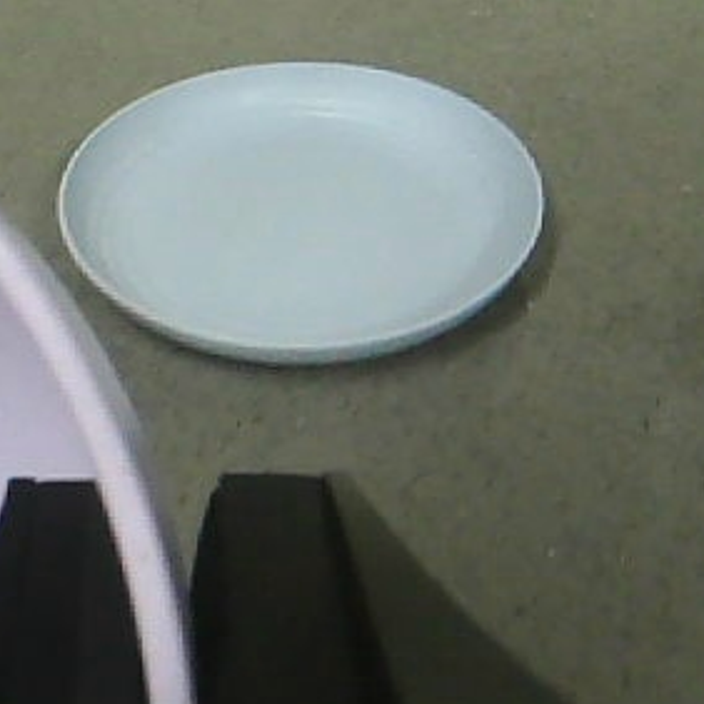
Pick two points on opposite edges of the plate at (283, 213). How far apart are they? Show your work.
Actual size ~ 22.0 cm
Edge pixels: (58, 213), (540, 213)
Size in pixels = 540 - 58 = 482 px
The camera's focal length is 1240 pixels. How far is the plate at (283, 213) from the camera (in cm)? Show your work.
Depth = focal length * actual size / size in pixels = 1240 * 22.0 / 482 = 56.6 cm
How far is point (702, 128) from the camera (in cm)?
65.3
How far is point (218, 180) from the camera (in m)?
0.619
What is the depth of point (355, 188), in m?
0.604
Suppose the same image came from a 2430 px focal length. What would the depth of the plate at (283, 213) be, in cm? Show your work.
Depth = focal length * actual size / size in pixels = 2430 * 22.0 / 482 = 110.9 cm
